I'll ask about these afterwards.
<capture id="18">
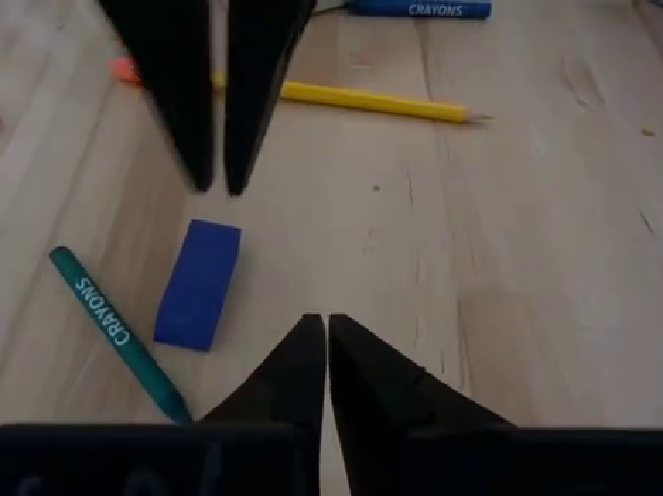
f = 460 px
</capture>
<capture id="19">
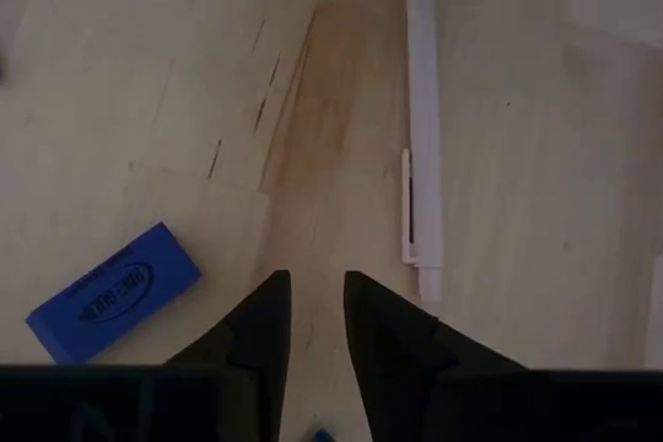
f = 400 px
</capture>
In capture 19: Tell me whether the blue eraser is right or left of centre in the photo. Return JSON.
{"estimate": "left"}
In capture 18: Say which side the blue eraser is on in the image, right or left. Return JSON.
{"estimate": "left"}
